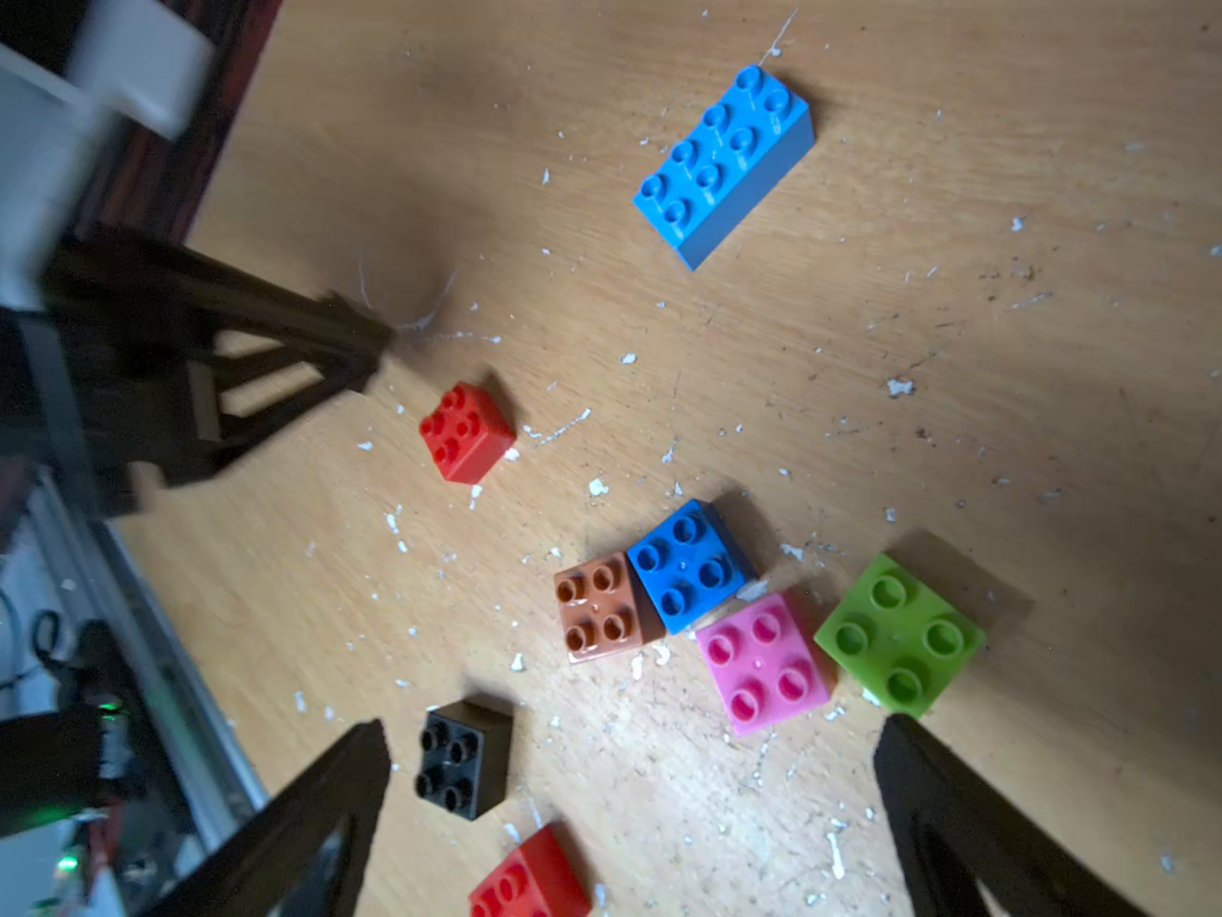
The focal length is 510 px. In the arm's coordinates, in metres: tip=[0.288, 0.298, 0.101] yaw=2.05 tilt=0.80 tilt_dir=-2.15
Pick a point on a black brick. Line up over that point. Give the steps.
Black brick: at (465, 762)
Spot straight below the gripper: (729, 677)
Offset right in the picture ≈ -0.104 m
Offset up in the picture ≈ -0.038 m
Picture right, in the arm's axes = (cos(yaw), sin(yaw)) = (cos(2.05), sin(2.05)) = (-0.461, 0.887)
Picture up, in the arm's axes = (-sin(yaw), cos(yaw)) = (-0.887, -0.461)
Move = offset right × picture right + offset up × picture up = -0.104 × (-0.461, 0.887) + (-0.038) × (-0.887, -0.461) = (0.082, -0.075) m
New position = tip + move = (0.288, 0.298) + (0.082, -0.075) = (0.370, 0.223) m
Length of the move = √(0.082² + (-0.075)²) = 0.111 m
Already lined up (within 0.02 m)? 0.111 ≥ 0.02, so no
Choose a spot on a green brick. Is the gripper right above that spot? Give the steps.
Green brick: at (899, 633)
Spot straight below the gripper: (729, 677)
Offset right in the picture ≈ 0.048 m
Offset up in the picture ≈ 0.014 m
Picture right, in the arm's axes = (cos(yaw), sin(yaw)) = (cos(2.05), sin(2.05)) = (-0.461, 0.887)
Picture up, in the arm's axes = (-sin(yaw), cos(yaw)) = (-0.887, -0.461)
Move = offset right × picture right + offset up × picture up = 0.048 × (-0.461, 0.887) + 0.014 × (-0.887, -0.461) = (-0.035, 0.036) m
New position = tip + move = (0.288, 0.298) + (-0.035, 0.036) = (0.253, 0.334) m
Length of the move = √((-0.035)² + 0.036²) = 0.050 m
Lined up (within 0.02 m)? 0.050 ≥ 0.02, so no
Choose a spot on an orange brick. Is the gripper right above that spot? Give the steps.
Orange brick: at (604, 606)
Spot straight below the gripper: (729, 677)
Offset right in the picture ≈ -0.046 m
Offset up in the picture ≈ 0.018 m
Picture right, in the arm's axes = (cos(yaw), sin(yaw)) = (cos(2.05), sin(2.05)) = (-0.461, 0.887)
Picture up, in the arm's axes = (-sin(yaw), cos(yaw)) = (-0.887, -0.461)
Move = offset right × picture right + offset up × picture up = -0.046 × (-0.461, 0.887) + 0.018 × (-0.887, -0.461) = (0.005, -0.049) m
New position = tip + move = (0.288, 0.298) + (0.005, -0.049) = (0.293, 0.249) m
Length of the move = √(0.005² + (-0.049)²) = 0.049 m
Lined up (within 0.02 m)? 0.049 ≥ 0.02, so no
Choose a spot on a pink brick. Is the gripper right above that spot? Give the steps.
Pink brick: at (764, 661)
Spot straight below the gripper: (729, 677)
Offset right in the picture ≈ 0.011 m
Offset up in the picture ≈ 0.006 m
Picture right, in the arm's axes = (cos(yaw), sin(yaw)) = (cos(2.05), sin(2.05)) = (-0.461, 0.887)
Picture up, in the arm's axes = (-sin(yaw), cos(yaw)) = (-0.887, -0.461)
Move = offset right × picture right + offset up × picture up = 0.011 × (-0.461, 0.887) + 0.006 × (-0.887, -0.461) = (-0.010, 0.007) m
New position = tip + move = (0.288, 0.298) + (-0.010, 0.007) = (0.278, 0.305) m
Length of the move = √((-0.010)² + 0.007²) = 0.012 m
Lined up (within 0.02 m)? 0.012 < 0.02, so yes
